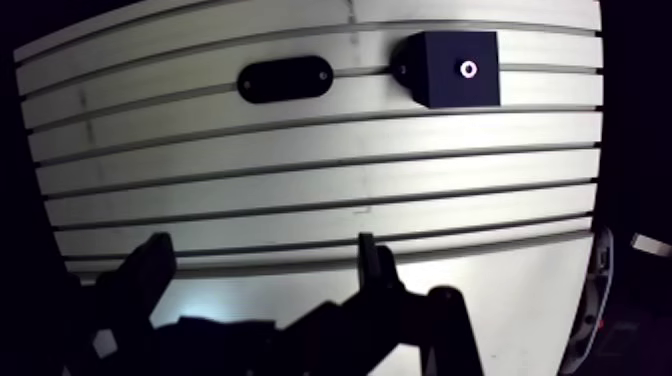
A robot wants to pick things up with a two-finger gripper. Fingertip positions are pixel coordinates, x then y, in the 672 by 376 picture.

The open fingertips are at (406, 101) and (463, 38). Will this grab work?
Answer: No

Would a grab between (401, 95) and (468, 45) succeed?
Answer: No

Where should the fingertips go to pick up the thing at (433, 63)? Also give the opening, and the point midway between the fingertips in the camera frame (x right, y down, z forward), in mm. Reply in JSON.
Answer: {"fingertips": [[444, 24], [449, 113]], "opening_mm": 90, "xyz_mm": [114, -128, 352]}

